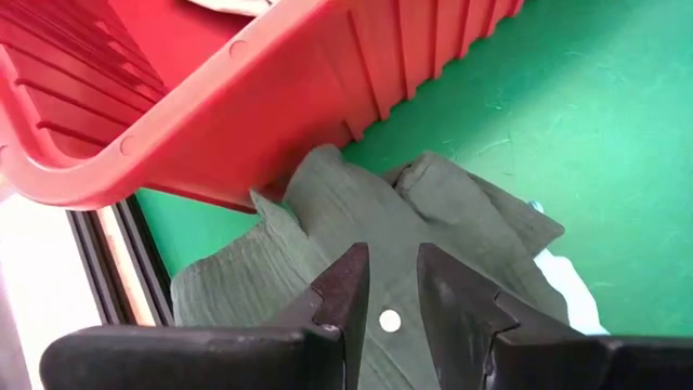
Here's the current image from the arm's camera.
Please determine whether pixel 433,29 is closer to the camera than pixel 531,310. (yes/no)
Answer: No.
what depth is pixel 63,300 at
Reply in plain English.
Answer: Looks like 15.1 inches.
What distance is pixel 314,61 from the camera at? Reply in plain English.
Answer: Its depth is about 7.7 inches.
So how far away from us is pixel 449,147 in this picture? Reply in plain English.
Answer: Somewhere near 12.8 inches.
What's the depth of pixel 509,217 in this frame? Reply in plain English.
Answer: It's roughly 8.8 inches from the lens.
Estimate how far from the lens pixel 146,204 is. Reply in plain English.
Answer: Depth: 15.6 inches.
